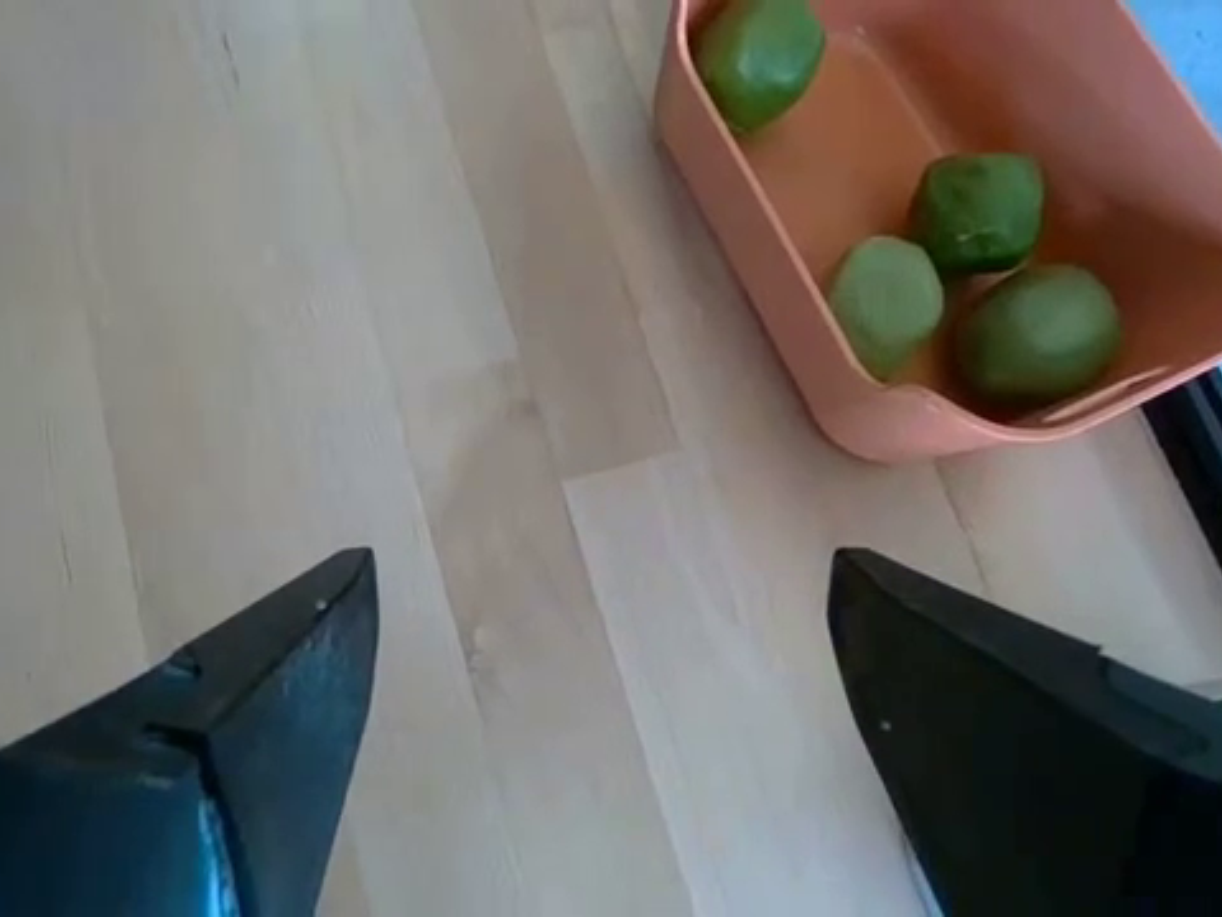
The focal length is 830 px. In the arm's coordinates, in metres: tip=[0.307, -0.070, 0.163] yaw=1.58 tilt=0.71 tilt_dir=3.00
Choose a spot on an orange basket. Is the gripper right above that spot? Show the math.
Orange basket: pixel (1037, 77)
Where the gripper would land: (489, 683)
Gap right in the image ≈ 0.194 m
Gap up in the image ≈ 0.215 m
Image right, in the arm's axes = (cos(yaw), sin(yaw)) = (cos(1.58), sin(1.58)) = (-0.009, 1.000)
Image up, in the arm's axes = (-sin(yaw), cos(yaw)) = (-1.000, -0.009)
Move = gap right × image right + gap up × image up = 0.194 × (-0.009, 1.000) + 0.215 × (-1.000, -0.009) = (-0.217, 0.192) m
Target = tip + move = (0.307, -0.070) + (-0.217, 0.192) = (0.090, 0.122) m
Distance to move = √((-0.217)² + 0.192²) = 0.290 m
Lined up (within 0.02 m)? 0.290 ≥ 0.02, so no
